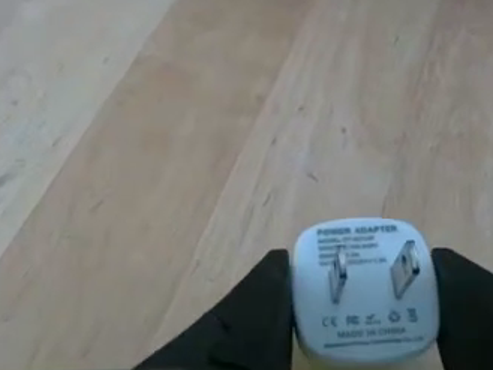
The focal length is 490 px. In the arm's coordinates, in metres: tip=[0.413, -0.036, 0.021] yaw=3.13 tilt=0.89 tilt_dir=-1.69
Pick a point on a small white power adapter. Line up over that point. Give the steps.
Small white power adapter: pixel (366, 288)
Where the gripper would land: (359, 266)
Offset right in the picture ≈ -0.002 m
Offset up in the picture ≈ -0.009 m
Picture right, in the arm's axes = (cos(yaw), sin(yaw)) = (cos(3.13), sin(3.13)) = (-1.000, 0.012)
Picture up, in the arm's axes = (-sin(yaw), cos(yaw)) = (-0.012, -1.000)
Move = offset right × picture right + offset up × picture up = -0.002 × (-1.000, 0.012) + (-0.009) × (-0.012, -1.000) = (0.002, 0.009) m
Target = tip + move = (0.413, -0.036) + (0.002, 0.009) = (0.415, -0.027) m
Distance to move = √(0.002² + 0.009²) = 0.009 m
Already lined up (within 0.02 m)? 0.009 < 0.02, so yes
